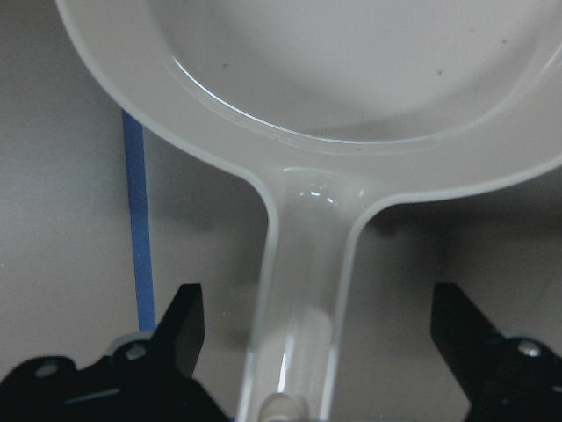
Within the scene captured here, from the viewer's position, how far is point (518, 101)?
0.565 ft

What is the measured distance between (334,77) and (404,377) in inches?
6.19

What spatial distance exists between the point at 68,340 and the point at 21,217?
73mm

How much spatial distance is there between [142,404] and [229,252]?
0.13 m

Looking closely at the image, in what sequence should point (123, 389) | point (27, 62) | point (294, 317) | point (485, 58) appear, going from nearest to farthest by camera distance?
point (123, 389) < point (294, 317) < point (485, 58) < point (27, 62)

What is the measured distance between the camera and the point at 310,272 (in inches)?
5.52

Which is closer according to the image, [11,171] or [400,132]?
[400,132]

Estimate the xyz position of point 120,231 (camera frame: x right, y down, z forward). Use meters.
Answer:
(-0.087, 0.011, 0.216)

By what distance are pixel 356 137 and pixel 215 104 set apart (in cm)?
6.5

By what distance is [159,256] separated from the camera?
21.6cm

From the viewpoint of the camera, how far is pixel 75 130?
208 millimetres

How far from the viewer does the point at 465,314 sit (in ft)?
0.40

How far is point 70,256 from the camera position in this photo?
0.22m

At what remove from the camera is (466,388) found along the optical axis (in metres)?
0.12

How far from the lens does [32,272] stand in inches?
8.77

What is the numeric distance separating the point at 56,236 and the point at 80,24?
0.394 feet

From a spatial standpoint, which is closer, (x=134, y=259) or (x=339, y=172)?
(x=339, y=172)

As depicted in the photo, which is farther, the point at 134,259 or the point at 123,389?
the point at 134,259

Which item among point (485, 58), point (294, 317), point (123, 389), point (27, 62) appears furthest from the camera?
point (27, 62)

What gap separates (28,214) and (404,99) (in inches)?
7.94

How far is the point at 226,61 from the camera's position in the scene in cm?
18.4

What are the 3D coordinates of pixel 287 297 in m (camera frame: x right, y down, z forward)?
(0.001, 0.030, 0.140)

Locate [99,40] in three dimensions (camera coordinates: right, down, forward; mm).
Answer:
(-69, -63, 151)
